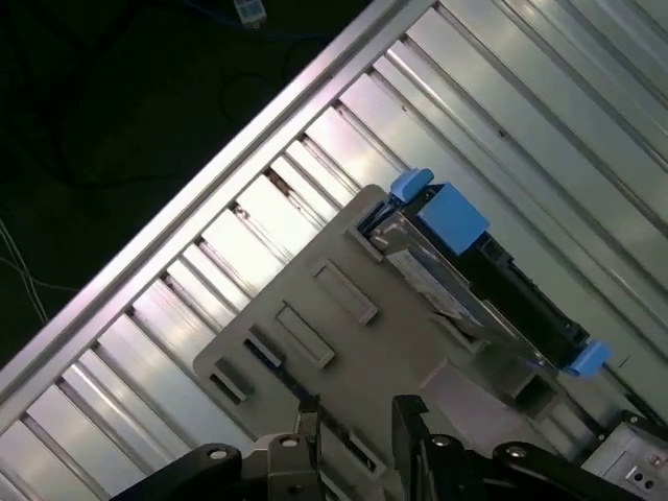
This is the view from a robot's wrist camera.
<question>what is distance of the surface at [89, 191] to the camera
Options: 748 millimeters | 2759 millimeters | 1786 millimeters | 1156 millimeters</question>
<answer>1156 millimeters</answer>
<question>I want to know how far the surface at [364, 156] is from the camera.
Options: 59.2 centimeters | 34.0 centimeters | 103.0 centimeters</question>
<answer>34.0 centimeters</answer>
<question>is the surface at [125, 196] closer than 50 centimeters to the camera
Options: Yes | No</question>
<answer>No</answer>
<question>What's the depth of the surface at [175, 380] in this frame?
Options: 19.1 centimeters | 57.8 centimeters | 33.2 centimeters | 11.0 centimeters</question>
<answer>33.2 centimeters</answer>
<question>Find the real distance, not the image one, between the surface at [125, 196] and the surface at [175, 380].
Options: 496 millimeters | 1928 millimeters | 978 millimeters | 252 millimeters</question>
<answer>978 millimeters</answer>
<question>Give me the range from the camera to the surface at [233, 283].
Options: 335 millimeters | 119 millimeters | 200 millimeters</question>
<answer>335 millimeters</answer>
